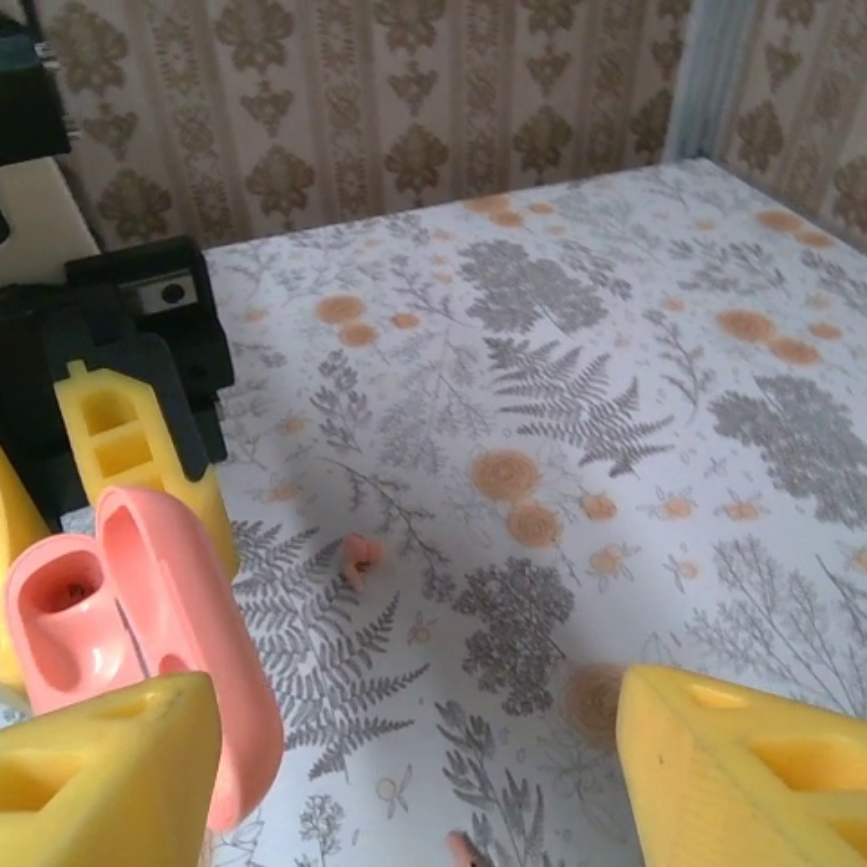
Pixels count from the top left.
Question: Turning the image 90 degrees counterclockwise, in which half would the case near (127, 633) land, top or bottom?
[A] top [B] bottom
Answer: B

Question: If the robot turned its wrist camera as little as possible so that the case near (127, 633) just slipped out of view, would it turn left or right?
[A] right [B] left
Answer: A

